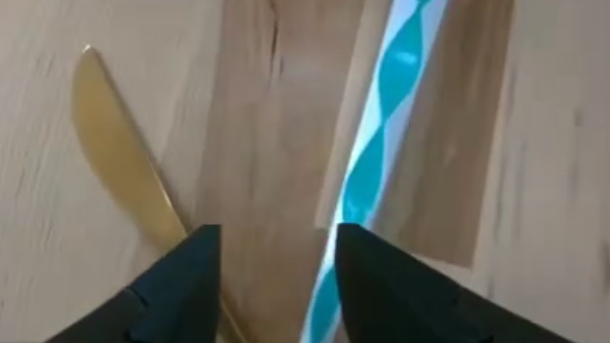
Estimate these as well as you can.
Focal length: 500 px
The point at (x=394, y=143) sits 14.2 cm from the camera.
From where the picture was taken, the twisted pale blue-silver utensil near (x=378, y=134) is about 14.1 cm away.
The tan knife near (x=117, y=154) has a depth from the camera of 12.9 cm.
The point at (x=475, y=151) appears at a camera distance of 14.6 cm.
